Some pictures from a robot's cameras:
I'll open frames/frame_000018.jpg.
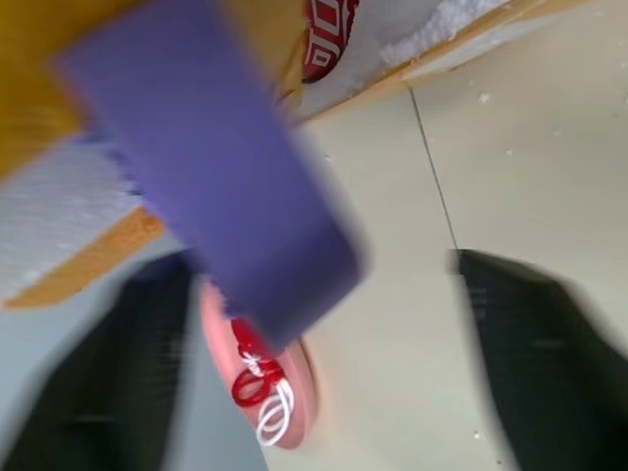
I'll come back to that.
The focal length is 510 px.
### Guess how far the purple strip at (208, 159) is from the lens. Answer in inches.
2.7 inches from the camera.

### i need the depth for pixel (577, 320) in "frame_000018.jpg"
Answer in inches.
Maybe 3.0 inches.

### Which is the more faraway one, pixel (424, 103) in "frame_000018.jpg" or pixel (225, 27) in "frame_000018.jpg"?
That would be pixel (424, 103) in "frame_000018.jpg".

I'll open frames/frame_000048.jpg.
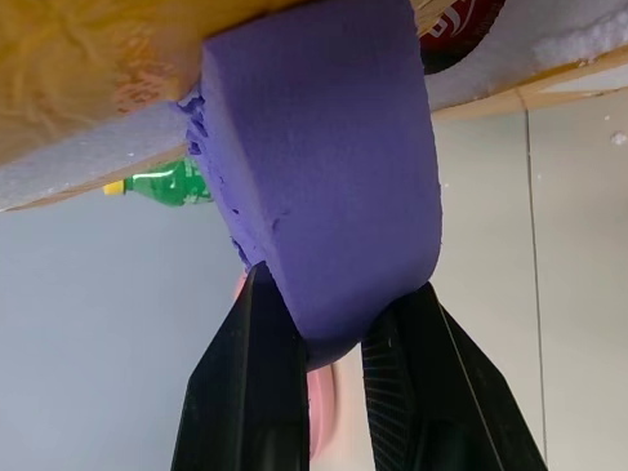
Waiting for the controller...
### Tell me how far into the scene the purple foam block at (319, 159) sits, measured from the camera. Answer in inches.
2.3 inches from the camera.

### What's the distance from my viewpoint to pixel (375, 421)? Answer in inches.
Pixel (375, 421) sits about 3.1 inches away.

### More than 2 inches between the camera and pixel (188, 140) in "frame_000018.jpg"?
Yep

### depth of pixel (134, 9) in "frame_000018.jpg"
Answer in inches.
Around 2.5 inches.

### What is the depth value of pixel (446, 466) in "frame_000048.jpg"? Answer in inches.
The camera is 2.5 inches from pixel (446, 466) in "frame_000048.jpg".

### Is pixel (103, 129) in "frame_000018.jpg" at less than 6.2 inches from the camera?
Yep

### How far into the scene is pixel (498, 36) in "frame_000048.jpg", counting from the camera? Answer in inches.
Roughly 5.2 inches from the viewpoint.

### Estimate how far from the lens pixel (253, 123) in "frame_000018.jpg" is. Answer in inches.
I'd say 2.8 inches.

